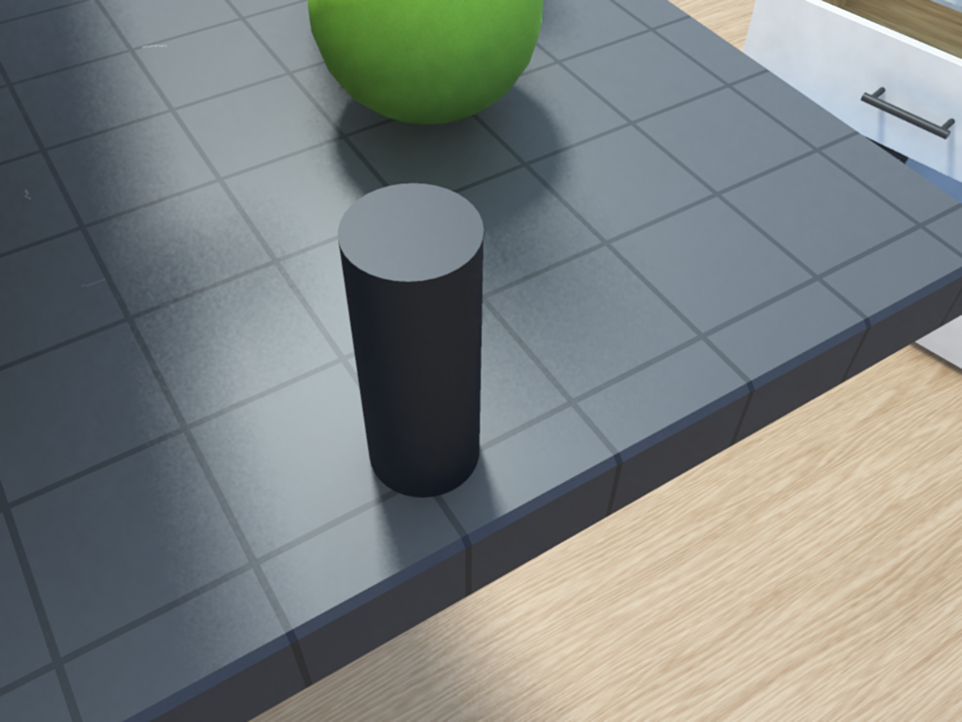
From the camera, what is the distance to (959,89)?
1.094 meters

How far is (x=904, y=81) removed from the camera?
1.136m

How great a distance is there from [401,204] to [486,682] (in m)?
0.803

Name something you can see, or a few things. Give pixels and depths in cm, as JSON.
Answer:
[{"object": "cylinder", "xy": [416, 332], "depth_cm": 18.0}]

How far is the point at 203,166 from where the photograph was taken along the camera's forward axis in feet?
1.009

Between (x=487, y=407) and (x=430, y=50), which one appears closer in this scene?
(x=487, y=407)

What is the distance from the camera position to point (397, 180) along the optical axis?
0.998 ft

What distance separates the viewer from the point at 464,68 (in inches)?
11.17

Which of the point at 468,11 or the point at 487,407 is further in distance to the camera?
the point at 468,11

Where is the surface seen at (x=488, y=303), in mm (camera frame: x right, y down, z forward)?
(2, -17, 268)

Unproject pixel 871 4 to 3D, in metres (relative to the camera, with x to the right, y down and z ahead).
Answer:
(0.591, -0.540, 1.400)

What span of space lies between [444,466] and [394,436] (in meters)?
0.017

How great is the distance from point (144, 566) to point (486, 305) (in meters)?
0.115

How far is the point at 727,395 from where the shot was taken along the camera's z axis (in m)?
0.248

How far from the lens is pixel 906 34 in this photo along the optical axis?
137.7cm

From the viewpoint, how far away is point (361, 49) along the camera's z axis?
0.922ft

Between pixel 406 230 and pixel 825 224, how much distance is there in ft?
0.556
